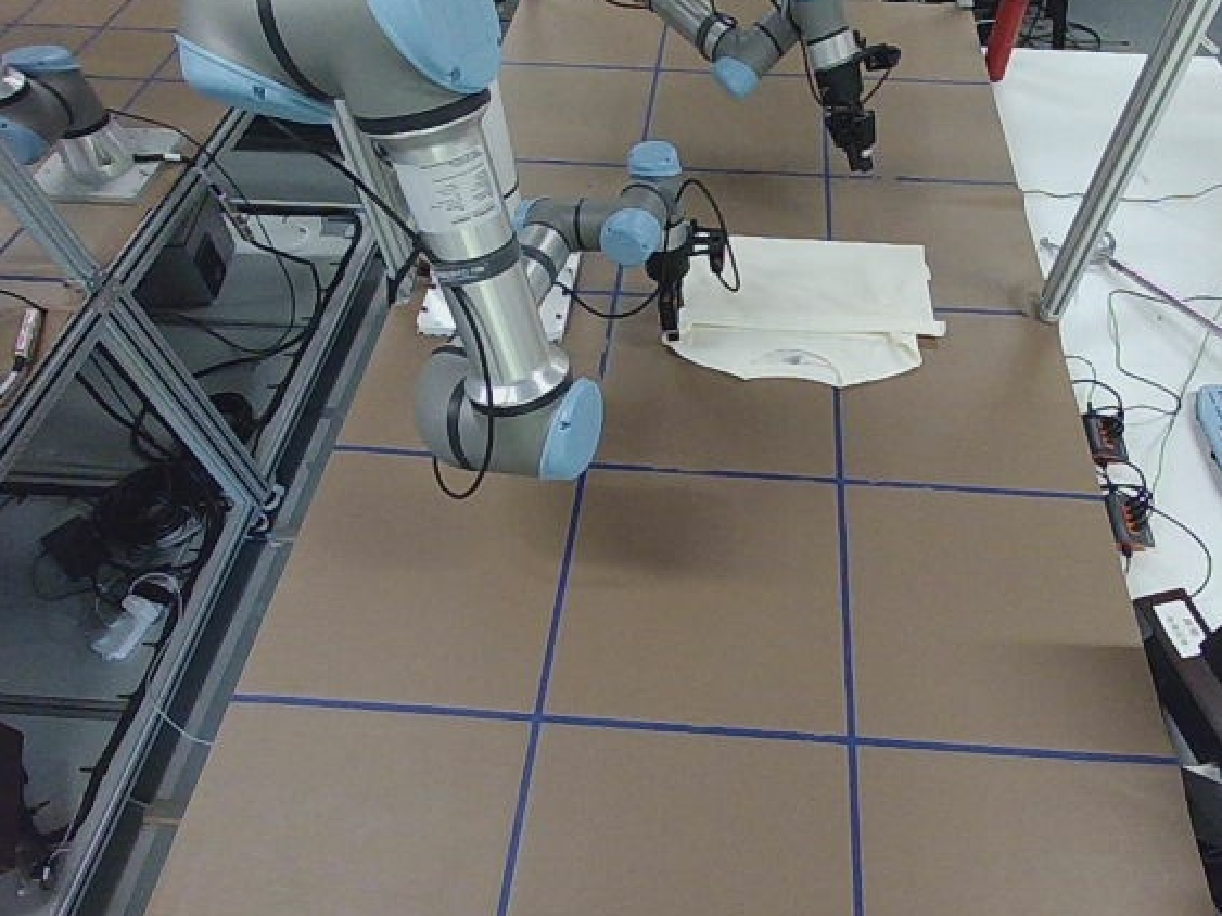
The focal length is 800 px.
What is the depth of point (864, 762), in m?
0.991
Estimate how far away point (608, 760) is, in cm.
99.2
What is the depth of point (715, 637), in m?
1.089
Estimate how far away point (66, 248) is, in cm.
146.4
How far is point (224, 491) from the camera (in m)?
2.024
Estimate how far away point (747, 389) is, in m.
1.345
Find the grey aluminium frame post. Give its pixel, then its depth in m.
(1188, 22), 1.022 m
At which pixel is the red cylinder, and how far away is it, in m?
(1010, 18), 1.992 m
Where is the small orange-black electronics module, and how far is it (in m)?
(1103, 433), 1.384 m
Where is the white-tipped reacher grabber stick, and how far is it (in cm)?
(1170, 298), 159.0 cm
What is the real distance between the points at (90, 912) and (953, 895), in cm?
172.9
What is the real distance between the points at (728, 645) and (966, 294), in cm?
84.2
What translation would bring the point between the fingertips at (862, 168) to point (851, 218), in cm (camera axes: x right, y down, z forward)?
1.5, 3.1, 17.4
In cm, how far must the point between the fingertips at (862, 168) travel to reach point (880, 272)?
18.8
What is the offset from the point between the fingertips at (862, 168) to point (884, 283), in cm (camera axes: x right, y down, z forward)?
5.2, 19.5, 5.2
